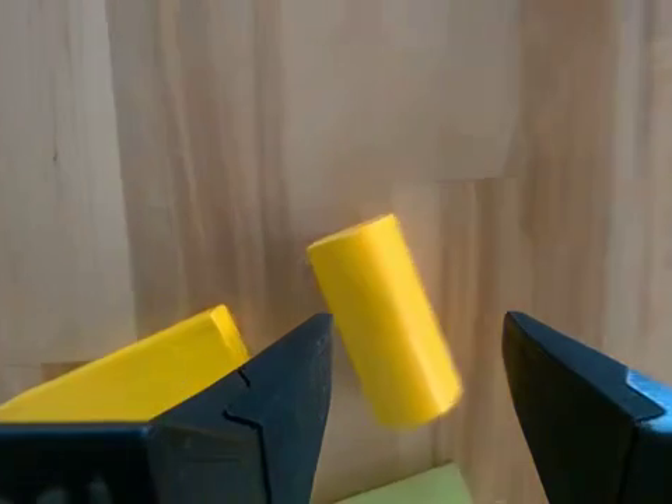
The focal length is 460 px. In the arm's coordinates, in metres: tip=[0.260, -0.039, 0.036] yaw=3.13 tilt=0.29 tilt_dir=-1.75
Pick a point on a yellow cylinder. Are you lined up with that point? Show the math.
Yellow cylinder: at (385, 340)
Spot straight below the gripper: (416, 314)
Offset right in the picture ≈ -0.009 m
Offset up in the picture ≈ -0.007 m
Picture right, in the arm's axes = (cos(yaw), sin(yaw)) = (cos(3.13), sin(3.13)) = (-1.000, 0.012)
Picture up, in the arm's axes = (-sin(yaw), cos(yaw)) = (-0.012, -1.000)
Move = offset right × picture right + offset up × picture up = -0.009 × (-1.000, 0.012) + (-0.007) × (-0.012, -1.000) = (0.009, 0.007) m
Goal = tip + move = (0.260, -0.039) + (0.009, 0.007) = (0.269, -0.032) m
Length of the move = √(0.009² + 0.007²) = 0.011 m
Lined up (within 0.02 m)? 0.011 < 0.02, so yes
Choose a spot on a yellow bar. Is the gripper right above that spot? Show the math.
Yellow bar: at (128, 370)
Spot straight below the gripper: (416, 314)
Offset right in the picture ≈ -0.090 m
Offset up in the picture ≈ -0.022 m
Picture right, in the arm's axes = (cos(yaw), sin(yaw)) = (cos(3.13), sin(3.13)) = (-1.000, 0.012)
Picture up, in the arm's axes = (-sin(yaw), cos(yaw)) = (-0.012, -1.000)
Move = offset right × picture right + offset up × picture up = -0.090 × (-1.000, 0.012) + (-0.022) × (-0.012, -1.000) = (0.090, 0.021) m
Goal = tip + move = (0.260, -0.039) + (0.090, 0.021) = (0.350, -0.018) m
Length of the move = √(0.090² + 0.021²) = 0.092 m
Lined up (within 0.02 m)? 0.092 ≥ 0.02, so no
